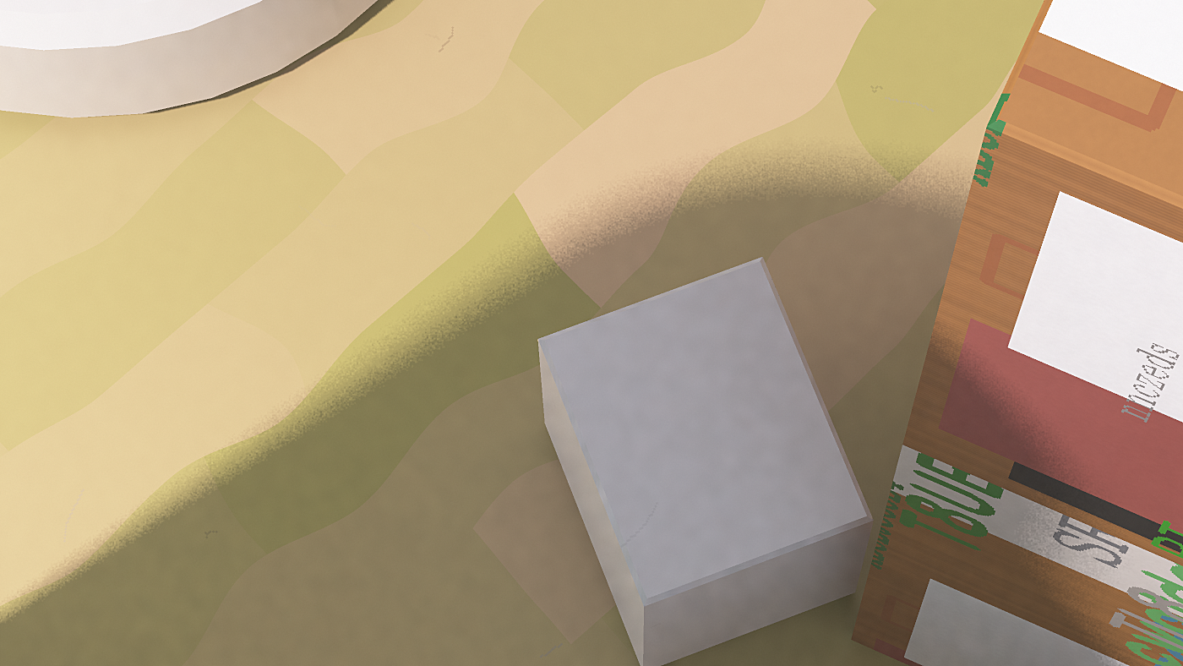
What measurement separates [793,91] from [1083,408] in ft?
0.570

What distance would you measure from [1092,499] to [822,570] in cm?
9.6

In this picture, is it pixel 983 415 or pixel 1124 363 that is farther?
pixel 983 415

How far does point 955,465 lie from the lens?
1.366 feet

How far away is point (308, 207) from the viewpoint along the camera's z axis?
21.21 inches

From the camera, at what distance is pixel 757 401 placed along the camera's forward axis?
484mm

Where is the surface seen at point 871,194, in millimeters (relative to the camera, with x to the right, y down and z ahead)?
(43, -21, 538)

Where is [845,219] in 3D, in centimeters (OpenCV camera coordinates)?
(3.9, -1.7, 53.7)

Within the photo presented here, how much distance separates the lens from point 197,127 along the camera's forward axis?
0.543 m

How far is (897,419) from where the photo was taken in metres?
0.527

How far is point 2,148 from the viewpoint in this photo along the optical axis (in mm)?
542

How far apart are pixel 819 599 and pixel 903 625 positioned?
2.2cm

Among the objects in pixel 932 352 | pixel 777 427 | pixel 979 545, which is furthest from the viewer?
pixel 777 427

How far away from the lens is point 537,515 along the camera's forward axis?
0.523m

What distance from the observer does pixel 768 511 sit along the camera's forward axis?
0.479 metres

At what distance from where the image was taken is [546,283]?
1.754ft

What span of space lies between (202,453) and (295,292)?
29 mm

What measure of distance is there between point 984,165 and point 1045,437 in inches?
2.81

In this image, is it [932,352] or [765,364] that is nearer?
[932,352]

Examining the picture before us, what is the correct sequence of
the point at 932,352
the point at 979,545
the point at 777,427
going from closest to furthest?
the point at 932,352 < the point at 979,545 < the point at 777,427

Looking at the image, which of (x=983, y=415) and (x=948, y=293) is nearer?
(x=948, y=293)

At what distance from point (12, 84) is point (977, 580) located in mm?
170

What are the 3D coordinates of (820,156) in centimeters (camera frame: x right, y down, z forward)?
(3.5, -2.7, 54.1)
